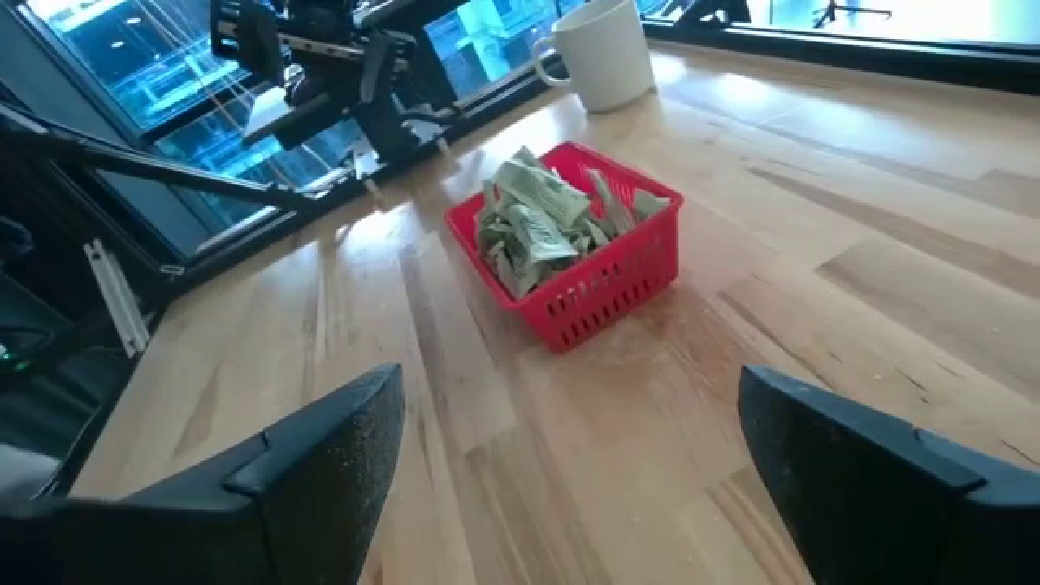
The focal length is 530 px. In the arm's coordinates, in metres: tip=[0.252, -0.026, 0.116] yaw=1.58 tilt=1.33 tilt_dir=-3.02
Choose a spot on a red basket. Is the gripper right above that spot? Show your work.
Red basket: at (629, 268)
Where the gripper would land: below the image
Gap right in the image ≈ 0.007 m
Gap up in the image ≈ 0.168 m
Image right, in the arm's axes = (cos(yaw), sin(yaw)) = (cos(1.58), sin(1.58)) = (-0.009, 1.000)
Image up, in the arm's axes = (-sin(yaw), cos(yaw)) = (-1.000, -0.009)
Move = gap right * image right + gap up * image up = 0.007 * (-0.009, 1.000) + 0.168 * (-1.000, -0.009) = (-0.168, 0.005) m
New position = tip + move = (0.252, -0.026) + (-0.168, 0.005) = (0.084, -0.021) m
Length of the move = sqrt((-0.168)^2 + 0.005^2) = 0.168 m
Lined up (within 0.02 m)? 0.168 >= 0.02, so no
